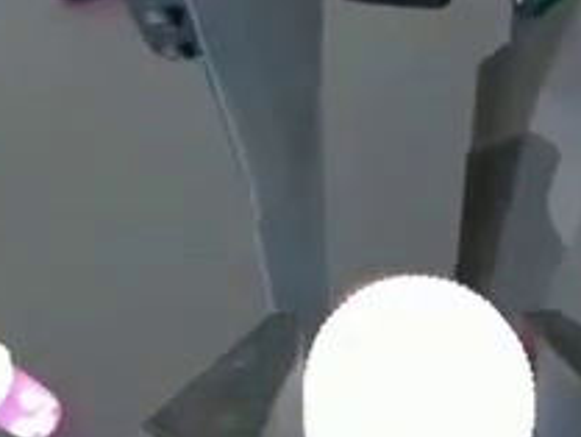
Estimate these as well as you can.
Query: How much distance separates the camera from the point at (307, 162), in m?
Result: 0.143 metres
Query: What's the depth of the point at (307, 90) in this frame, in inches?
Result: 5.5 inches
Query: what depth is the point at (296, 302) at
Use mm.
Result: 149 millimetres
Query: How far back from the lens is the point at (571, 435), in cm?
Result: 8.6 centimetres
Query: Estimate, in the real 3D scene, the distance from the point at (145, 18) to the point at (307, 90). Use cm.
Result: 3.0 centimetres
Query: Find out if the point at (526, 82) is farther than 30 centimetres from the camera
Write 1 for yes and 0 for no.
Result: 0
